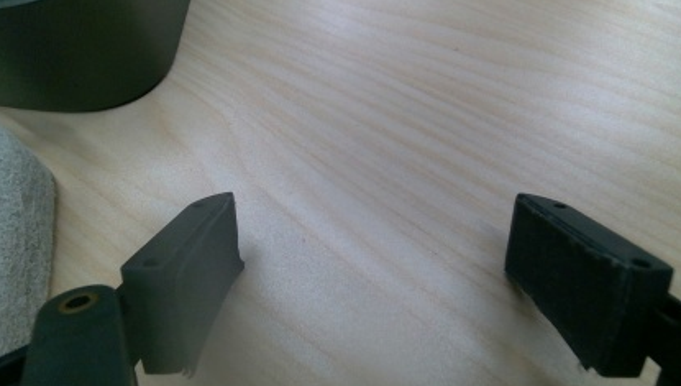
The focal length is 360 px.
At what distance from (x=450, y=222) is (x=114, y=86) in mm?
125

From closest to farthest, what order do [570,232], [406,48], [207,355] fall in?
[570,232] → [207,355] → [406,48]

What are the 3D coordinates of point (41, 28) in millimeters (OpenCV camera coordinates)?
(-87, -48, 103)

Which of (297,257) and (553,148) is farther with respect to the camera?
(553,148)

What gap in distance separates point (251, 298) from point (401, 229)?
47mm

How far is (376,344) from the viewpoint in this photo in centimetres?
9.2

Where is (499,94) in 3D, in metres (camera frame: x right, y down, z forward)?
(0.061, -0.038, 0.136)

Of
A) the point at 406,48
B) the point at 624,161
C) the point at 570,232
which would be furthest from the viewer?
the point at 406,48

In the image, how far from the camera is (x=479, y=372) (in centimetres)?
8.9

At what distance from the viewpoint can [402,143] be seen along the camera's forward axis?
12.4 centimetres

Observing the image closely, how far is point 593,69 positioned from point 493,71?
0.132ft

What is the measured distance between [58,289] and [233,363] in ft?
0.182

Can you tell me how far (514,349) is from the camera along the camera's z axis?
92 millimetres

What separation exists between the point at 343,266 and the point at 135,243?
0.062m

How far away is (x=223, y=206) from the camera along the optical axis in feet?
0.271

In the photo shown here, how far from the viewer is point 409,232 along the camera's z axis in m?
0.108

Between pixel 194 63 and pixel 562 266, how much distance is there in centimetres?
14.3

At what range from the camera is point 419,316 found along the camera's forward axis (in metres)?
0.095

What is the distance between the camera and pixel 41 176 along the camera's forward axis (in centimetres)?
10.7

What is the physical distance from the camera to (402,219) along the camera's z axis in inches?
4.32

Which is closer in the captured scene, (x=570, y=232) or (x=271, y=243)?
(x=570, y=232)

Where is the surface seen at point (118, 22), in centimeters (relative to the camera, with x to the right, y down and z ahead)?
(-7.2, -5.6, 11.5)

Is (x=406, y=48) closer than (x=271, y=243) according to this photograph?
No
